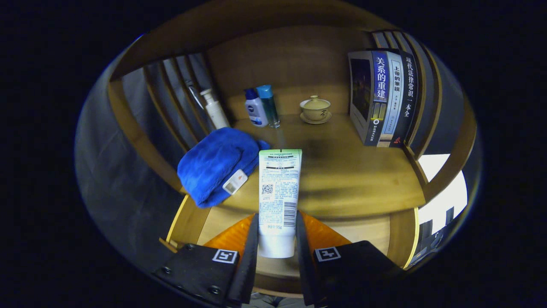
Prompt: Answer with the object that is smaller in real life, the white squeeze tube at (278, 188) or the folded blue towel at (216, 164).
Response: The white squeeze tube.

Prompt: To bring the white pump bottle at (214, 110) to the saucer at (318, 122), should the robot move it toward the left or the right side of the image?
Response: Right.

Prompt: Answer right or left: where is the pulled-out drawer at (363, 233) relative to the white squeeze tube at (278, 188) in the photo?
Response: Right.

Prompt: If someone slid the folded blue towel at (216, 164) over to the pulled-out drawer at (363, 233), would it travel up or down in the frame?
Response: Down.

